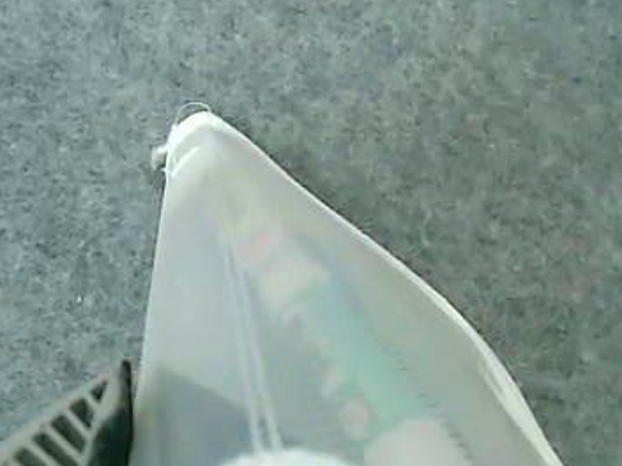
Q: Compute the depth of the spot at (193, 20) in camera coordinates. Answer in a sentence.
A: The depth is 27.1 cm.
Q: What's the depth to the spot at (52, 308)? Tell me briefly.
A: 25.5 cm, roughly.
Q: Work out how far the spot at (606, 263) is from the camera's viewpoint. Answer in a sentence.
A: I'd estimate 30.6 cm.
Q: Along the viewing direction, how far away is the spot at (108, 103)? Answer in a sentence.
A: The depth is 26.3 cm.
Q: Relative to the camera, is the spot at (585, 456) nearer than the spot at (122, 285)? Return a boolean.
A: false
Q: I want to know how far the spot at (421, 97) is from the camera. Tell me briefly.
A: 29.0 cm.
Q: Any idea how far the spot at (52, 308) is from the spot at (122, 285)? Tell me briefly.
A: roughly 2.4 cm
